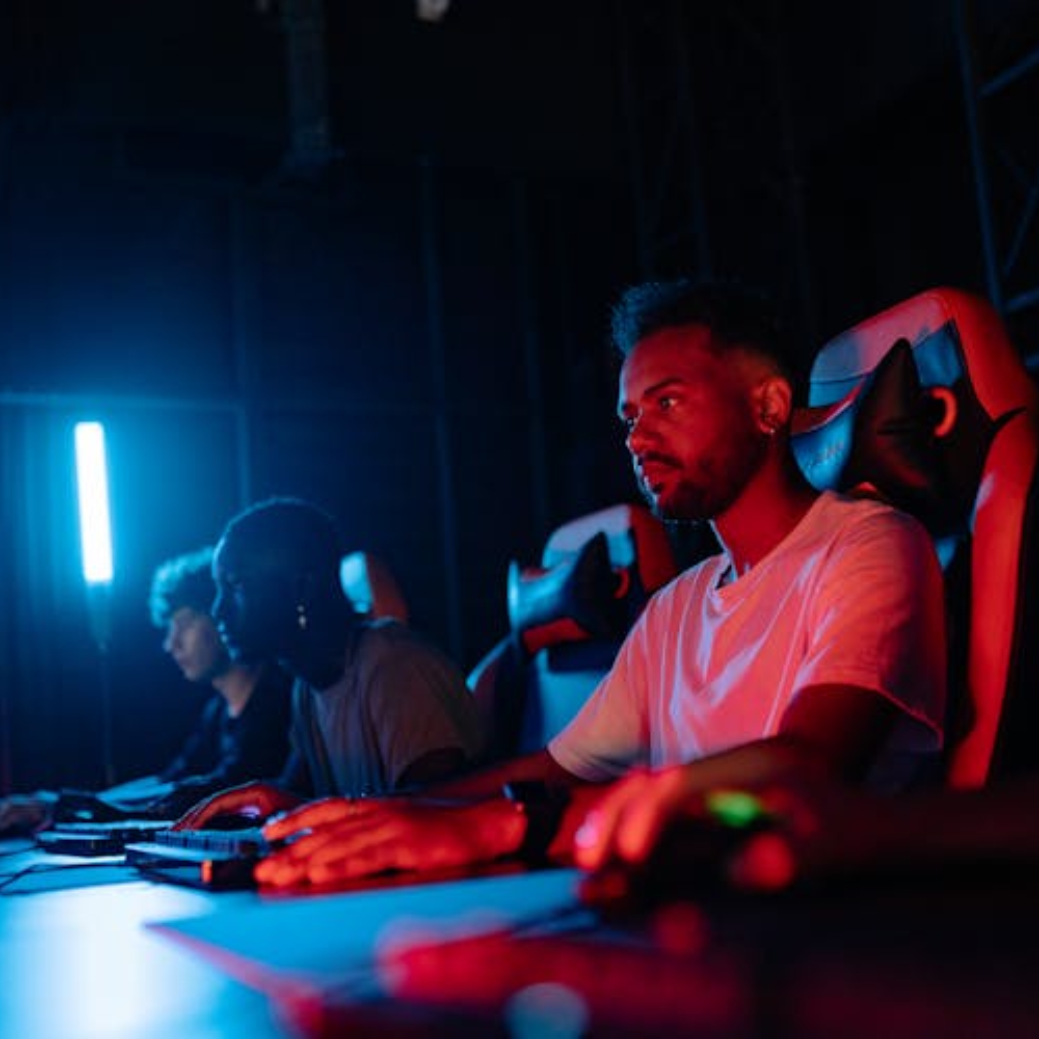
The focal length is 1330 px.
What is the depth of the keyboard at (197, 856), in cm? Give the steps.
Opposite edges: (125, 853), (269, 849)
Real size ~ 14.4 cm
Apparent size = sqrt((269 - 125)**2 + (853 - 849)**2) = 144 px
Distance = focal length * real size / apparent size = 1330 * 14.4 / 144 = 133.0 cm
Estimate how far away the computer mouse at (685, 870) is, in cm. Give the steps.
Opposite edges: (578, 898), (771, 824)
Real size ~ 8.9 cm
Apparent size = sqrt((771 - 578)**2 + (898 - 824)**2) = 207 px
Distance = focal length * real size / apparent size = 1330 * 8.9 / 207 = 57.2 cm
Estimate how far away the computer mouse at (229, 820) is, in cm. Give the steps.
Opposite edges: (206, 822), (263, 822)
Real size ~ 7.4 cm
Apparent size = 263 - 206 = 57 px
Distance = focal length * real size / apparent size = 1330 * 7.4 / 57 = 172.7 cm
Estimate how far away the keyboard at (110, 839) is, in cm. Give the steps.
Opposite edges: (35, 835), (168, 828)
Real size ~ 19.4 cm
Apparent size = sqrt((168 - 35)**2 + (835 - 828)**2) = 133 px
Distance = focal length * real size / apparent size = 1330 * 19.4 / 133 = 194.0 cm
